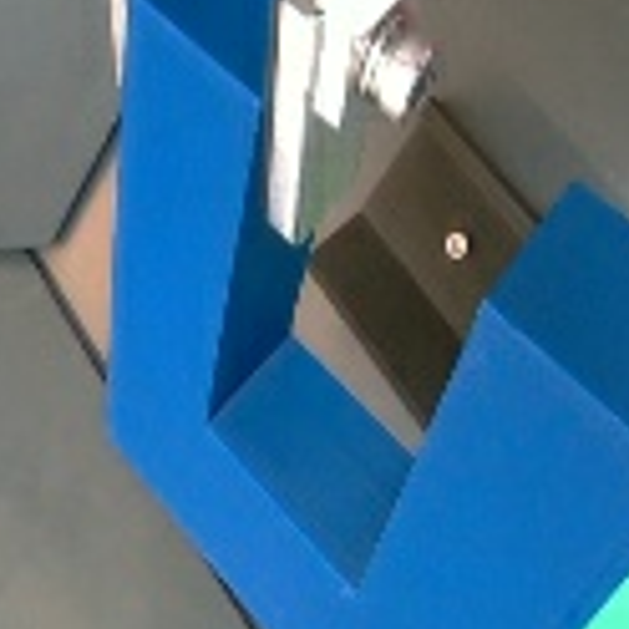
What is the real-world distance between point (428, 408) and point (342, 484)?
22.7cm

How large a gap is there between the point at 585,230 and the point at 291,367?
7.3 cm

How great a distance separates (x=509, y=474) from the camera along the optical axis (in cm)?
11.8

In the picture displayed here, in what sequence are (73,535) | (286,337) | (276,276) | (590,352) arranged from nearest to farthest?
(590,352), (276,276), (286,337), (73,535)

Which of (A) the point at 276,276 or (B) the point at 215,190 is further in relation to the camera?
(A) the point at 276,276

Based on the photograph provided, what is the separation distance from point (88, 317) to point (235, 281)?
1.269 feet

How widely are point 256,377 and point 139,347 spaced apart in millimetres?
26

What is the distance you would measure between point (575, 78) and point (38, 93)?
30.1 centimetres

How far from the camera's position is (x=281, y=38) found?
112mm

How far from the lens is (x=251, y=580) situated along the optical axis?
0.576 ft

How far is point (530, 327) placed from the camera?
0.109 metres

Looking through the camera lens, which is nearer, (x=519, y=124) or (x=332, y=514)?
(x=332, y=514)

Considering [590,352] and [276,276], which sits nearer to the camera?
[590,352]

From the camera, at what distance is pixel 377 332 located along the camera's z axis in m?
0.397

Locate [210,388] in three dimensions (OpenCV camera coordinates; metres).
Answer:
(-0.021, 0.011, 0.158)

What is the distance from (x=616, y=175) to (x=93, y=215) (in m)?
0.303

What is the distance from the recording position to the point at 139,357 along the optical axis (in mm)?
170

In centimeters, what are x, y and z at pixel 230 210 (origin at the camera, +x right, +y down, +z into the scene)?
(-1.4, -1.3, 13.3)

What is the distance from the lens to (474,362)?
11.4 centimetres

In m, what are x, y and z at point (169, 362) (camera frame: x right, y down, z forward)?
(-0.030, 0.008, 0.163)

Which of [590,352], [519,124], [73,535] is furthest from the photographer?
[73,535]

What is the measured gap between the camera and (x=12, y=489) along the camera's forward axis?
1.506ft

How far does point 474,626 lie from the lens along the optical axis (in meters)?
0.135
